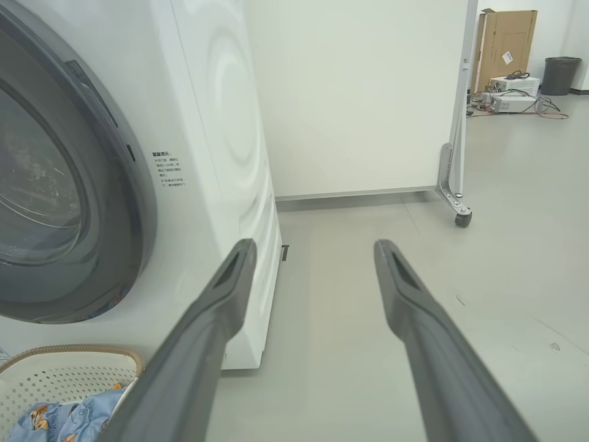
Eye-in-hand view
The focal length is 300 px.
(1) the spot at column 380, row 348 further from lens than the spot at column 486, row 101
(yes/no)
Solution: no
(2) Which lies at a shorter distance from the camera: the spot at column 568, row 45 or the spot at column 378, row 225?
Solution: the spot at column 378, row 225
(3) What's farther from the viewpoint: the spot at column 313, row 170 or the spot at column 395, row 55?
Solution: the spot at column 313, row 170
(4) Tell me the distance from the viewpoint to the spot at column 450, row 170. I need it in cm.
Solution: 101 cm
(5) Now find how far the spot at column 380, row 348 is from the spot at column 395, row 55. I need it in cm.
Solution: 77 cm
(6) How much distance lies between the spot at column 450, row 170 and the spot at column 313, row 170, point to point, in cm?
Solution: 46 cm
